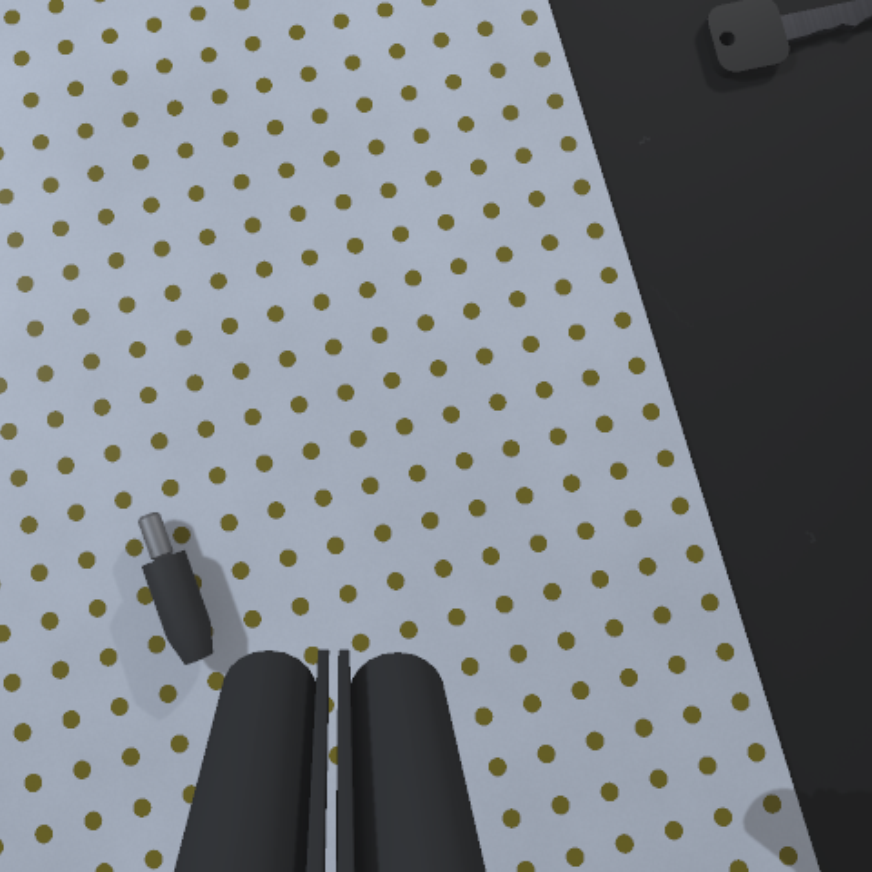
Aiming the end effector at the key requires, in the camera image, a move up.
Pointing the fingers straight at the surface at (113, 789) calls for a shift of 5.3 cm left and 7.4 cm down.
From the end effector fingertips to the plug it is 8.8 cm.
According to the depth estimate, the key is 18.7 cm from the camera.
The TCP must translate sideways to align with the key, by 11.3 cm right.
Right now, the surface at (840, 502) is 15.5 cm from the gripper tips.
